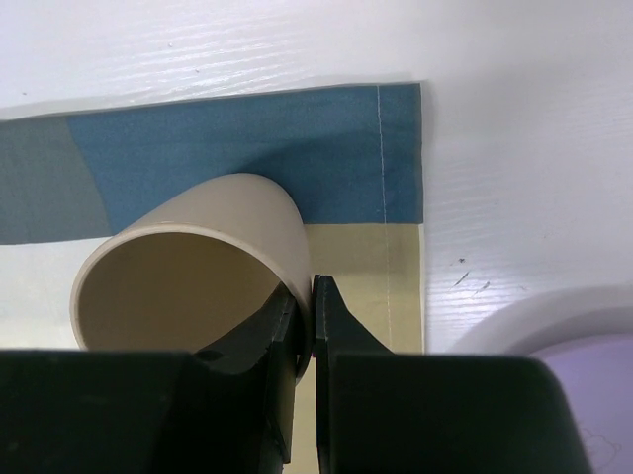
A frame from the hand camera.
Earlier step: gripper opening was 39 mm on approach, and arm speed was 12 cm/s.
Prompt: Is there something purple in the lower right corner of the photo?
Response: Yes, a purple object is partly visible

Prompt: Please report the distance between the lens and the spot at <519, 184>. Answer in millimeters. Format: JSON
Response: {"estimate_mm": 201}

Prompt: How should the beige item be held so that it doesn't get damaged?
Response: Gently but firmly by its rim

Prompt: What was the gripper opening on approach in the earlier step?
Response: 39 mm

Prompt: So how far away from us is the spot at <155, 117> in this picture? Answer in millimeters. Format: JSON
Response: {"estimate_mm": 205}

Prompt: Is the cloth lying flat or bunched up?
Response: Lying flat

